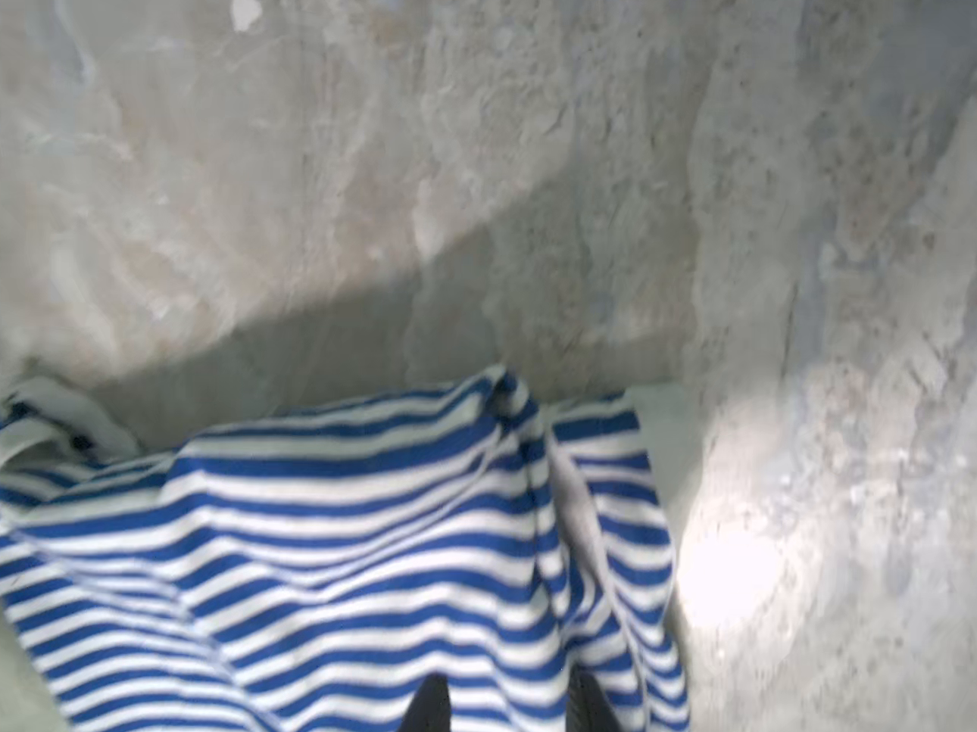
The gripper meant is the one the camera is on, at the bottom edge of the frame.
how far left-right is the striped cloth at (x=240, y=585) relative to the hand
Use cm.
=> Approximately 6.9 cm to the left.
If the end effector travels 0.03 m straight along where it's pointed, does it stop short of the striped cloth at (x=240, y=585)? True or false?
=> true
